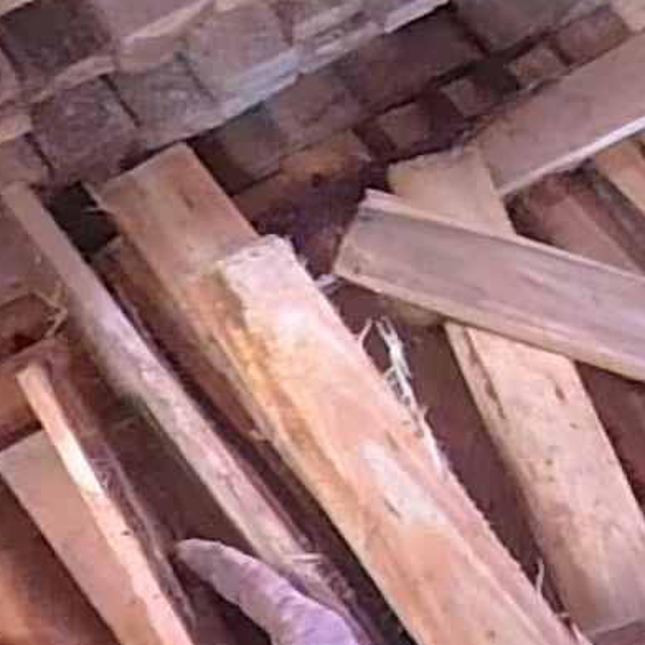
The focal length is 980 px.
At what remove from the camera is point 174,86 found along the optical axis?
2.219 feet

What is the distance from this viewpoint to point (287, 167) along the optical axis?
0.747m

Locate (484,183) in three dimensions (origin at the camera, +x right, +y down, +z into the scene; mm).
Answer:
(109, -92, 683)

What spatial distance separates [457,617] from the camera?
489mm

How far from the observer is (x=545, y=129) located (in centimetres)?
73.5

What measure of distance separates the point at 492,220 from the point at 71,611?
367 millimetres

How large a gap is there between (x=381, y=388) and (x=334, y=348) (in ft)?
0.116

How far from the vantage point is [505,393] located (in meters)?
0.616

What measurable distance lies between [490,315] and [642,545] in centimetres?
16.4

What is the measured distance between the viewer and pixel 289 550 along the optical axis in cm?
50.8

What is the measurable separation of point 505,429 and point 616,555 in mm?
98

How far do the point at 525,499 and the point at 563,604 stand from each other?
66mm

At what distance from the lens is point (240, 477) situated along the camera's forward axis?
52.3cm

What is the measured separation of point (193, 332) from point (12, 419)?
0.408ft

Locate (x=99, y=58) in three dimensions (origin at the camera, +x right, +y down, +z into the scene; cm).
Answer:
(-13.1, -15.3, 58.8)

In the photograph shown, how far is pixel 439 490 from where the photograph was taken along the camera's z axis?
1.693 feet

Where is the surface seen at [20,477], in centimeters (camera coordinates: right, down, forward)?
(-17.7, 9.1, 56.2)

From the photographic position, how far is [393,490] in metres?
0.515
